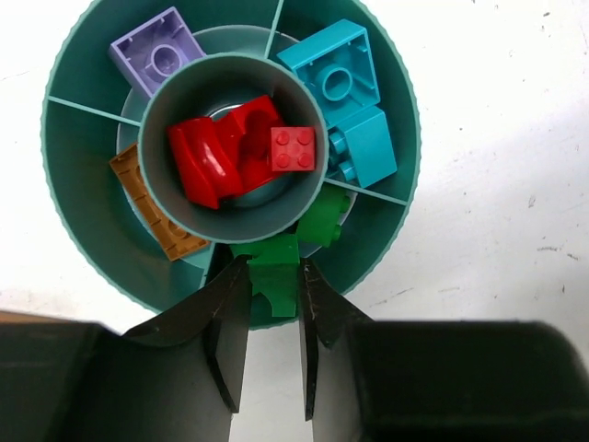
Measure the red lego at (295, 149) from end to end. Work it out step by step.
Real size ≈ 1.6 cm
Opposite edges: (271, 149), (315, 149)
Apparent size = 315 - 271 = 44 px
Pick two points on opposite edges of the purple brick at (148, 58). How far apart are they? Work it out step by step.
Real size ≈ 3.3 cm
Opposite edges: (124, 75), (190, 31)
Apparent size = √((190 - 124)² + (75 - 31)²) = 79 px
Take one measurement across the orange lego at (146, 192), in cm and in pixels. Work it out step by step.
Real size ≈ 6.2 cm
Opposite edges: (118, 155), (191, 253)
Apparent size = √((191 - 118)² + (253 - 155)²) = 122 px
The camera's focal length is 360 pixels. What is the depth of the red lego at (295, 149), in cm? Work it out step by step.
Depth = focal length · real size / apparent size = 360 · 1.6 / 44 = 13.1 cm
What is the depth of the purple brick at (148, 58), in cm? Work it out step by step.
Depth = focal length · real size / apparent size = 360 · 3.3 / 79 = 15.0 cm
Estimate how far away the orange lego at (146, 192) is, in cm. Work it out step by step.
Depth = focal length · real size / apparent size = 360 · 6.2 / 122 = 18.3 cm
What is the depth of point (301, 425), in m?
0.27
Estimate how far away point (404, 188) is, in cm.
15.5
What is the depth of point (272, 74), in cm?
12.0
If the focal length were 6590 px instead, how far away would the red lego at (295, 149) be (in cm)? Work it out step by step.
Depth = focal length · real size / apparent size = 6590 · 1.6 / 44 = 239.6 cm
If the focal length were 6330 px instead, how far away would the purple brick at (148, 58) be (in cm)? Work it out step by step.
Depth = focal length · real size / apparent size = 6330 · 3.3 / 79 = 264.4 cm
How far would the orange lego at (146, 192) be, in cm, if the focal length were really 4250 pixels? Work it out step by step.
Depth = focal length · real size / apparent size = 4250 · 6.2 / 122 = 216.0 cm
